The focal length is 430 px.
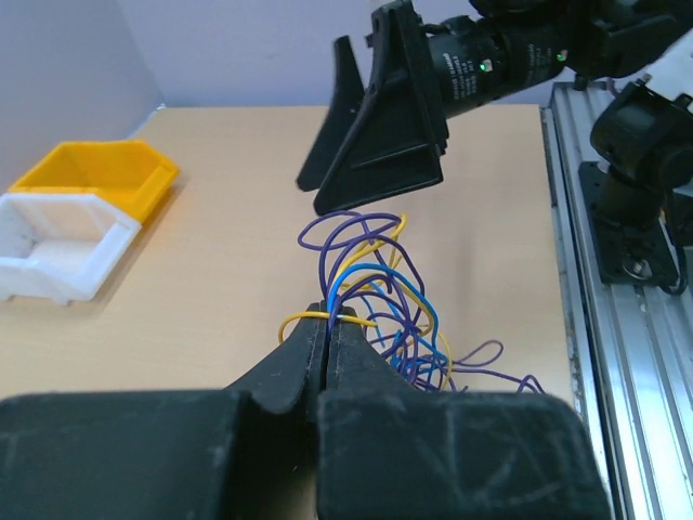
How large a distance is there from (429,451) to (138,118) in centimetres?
91.8

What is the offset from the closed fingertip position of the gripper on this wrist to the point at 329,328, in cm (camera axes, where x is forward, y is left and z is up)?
(-3.2, 0.0, -0.1)

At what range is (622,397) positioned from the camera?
0.356 m

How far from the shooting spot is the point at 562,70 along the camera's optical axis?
0.291m

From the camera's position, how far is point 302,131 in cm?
70.8

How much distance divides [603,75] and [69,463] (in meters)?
0.347

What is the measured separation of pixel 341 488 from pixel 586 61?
0.334 m

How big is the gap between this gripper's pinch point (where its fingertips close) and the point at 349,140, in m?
0.132

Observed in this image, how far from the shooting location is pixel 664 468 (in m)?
0.319

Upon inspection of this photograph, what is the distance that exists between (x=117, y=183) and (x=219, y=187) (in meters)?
0.171

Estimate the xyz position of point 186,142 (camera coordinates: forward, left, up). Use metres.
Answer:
(0.735, 0.284, 0.216)

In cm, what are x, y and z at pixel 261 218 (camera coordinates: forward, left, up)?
(57.3, 11.9, 6.5)

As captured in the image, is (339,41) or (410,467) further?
(339,41)

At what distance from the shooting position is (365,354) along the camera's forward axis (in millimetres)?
96

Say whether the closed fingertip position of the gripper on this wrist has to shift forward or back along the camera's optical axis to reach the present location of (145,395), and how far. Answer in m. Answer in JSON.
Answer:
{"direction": "back", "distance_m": 0.115}

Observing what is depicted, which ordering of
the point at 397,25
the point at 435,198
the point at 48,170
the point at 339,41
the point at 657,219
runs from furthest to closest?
1. the point at 48,170
2. the point at 435,198
3. the point at 657,219
4. the point at 339,41
5. the point at 397,25

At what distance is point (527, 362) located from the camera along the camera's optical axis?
389mm

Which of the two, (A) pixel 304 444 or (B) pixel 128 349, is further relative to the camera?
(B) pixel 128 349

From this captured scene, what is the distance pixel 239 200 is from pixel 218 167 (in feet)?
0.342

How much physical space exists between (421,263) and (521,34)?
26.3 cm

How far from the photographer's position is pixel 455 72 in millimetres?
263

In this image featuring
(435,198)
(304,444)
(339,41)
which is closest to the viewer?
(304,444)

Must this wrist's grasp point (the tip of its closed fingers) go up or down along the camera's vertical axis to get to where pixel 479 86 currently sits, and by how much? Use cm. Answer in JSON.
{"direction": "up", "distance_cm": 13.3}

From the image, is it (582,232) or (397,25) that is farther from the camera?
(582,232)

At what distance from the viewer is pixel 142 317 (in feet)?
1.590

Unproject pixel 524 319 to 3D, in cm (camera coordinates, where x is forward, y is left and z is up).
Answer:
(41.9, -17.4, -5.2)

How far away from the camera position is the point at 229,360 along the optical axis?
433 mm
